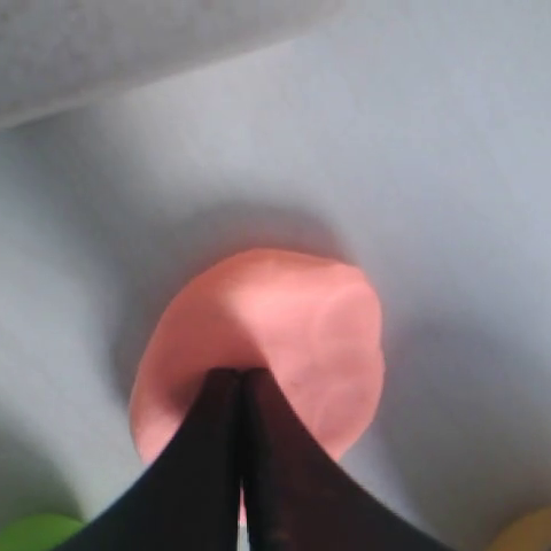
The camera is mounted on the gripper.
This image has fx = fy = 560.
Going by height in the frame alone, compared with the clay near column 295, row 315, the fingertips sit lower.
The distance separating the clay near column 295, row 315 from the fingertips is 0.024 m.
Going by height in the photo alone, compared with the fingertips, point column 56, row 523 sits lower.
